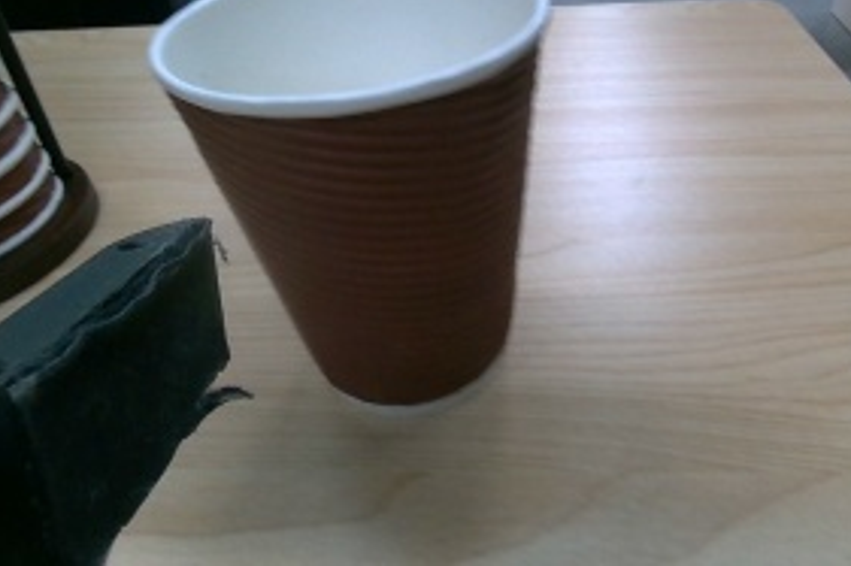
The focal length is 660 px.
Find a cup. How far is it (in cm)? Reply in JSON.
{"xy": [364, 174], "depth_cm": 12.7}
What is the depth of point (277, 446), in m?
0.18
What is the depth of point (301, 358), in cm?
21.0
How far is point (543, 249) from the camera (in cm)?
24.5
